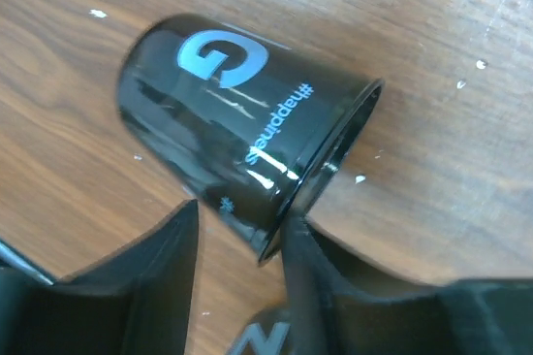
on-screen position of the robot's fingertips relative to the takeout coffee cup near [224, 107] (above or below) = below
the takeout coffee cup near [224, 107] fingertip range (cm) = 4.1
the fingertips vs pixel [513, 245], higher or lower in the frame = higher
